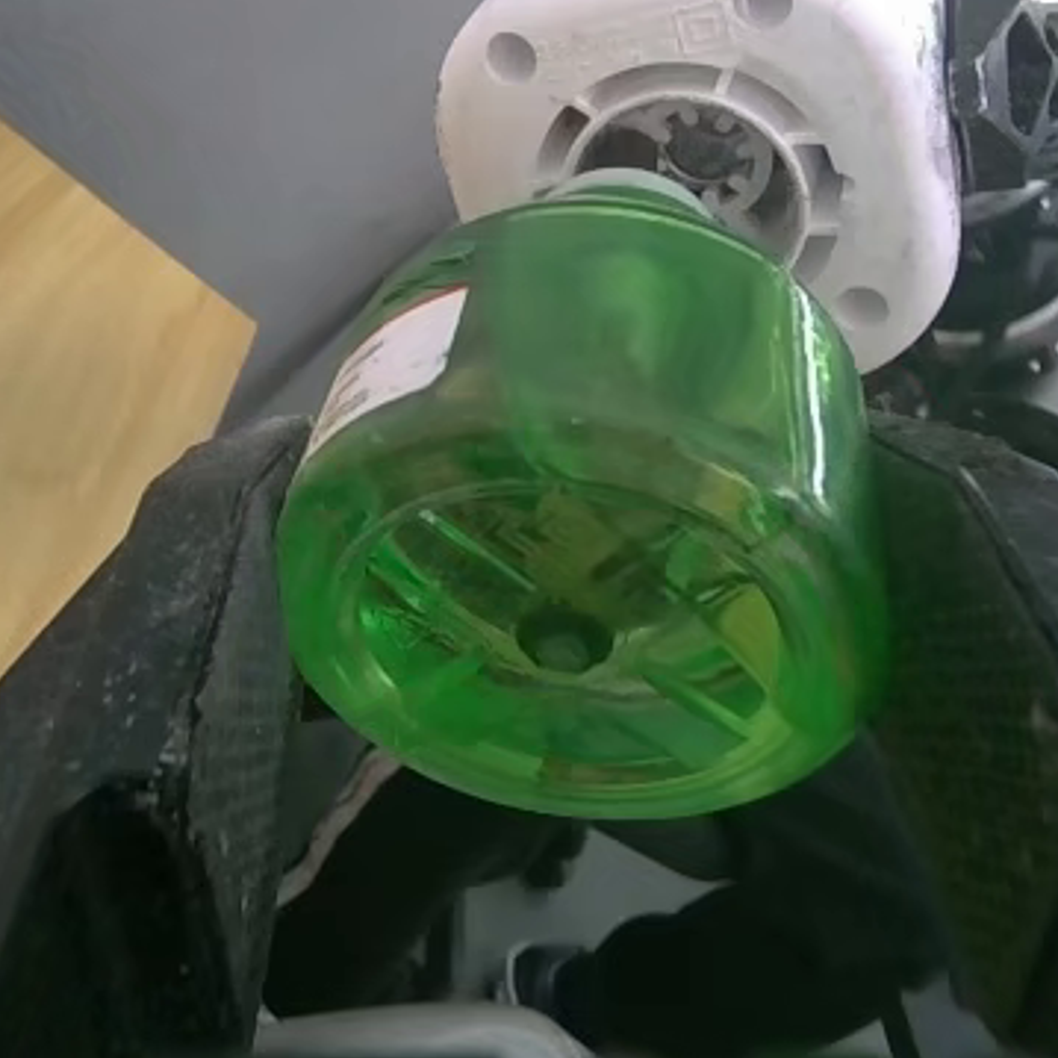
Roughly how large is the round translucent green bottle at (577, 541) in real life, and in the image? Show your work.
Actual span ≈ 4.8 cm
Edges: (544, 202), (604, 815)
Span in pixels = √((604 − 544)² + (815 − 202)²) = 616 px
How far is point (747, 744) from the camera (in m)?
0.085
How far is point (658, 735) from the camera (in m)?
0.087
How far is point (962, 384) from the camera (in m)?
0.299
